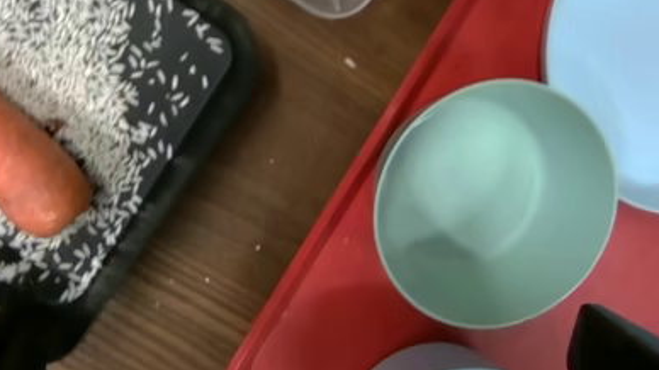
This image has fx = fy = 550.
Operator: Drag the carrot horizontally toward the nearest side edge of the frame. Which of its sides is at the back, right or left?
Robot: right
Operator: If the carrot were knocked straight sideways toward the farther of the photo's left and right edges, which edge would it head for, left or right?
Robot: right
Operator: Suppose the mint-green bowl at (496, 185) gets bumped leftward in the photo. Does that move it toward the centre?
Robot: yes
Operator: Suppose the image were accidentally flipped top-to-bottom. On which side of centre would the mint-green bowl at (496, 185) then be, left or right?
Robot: right
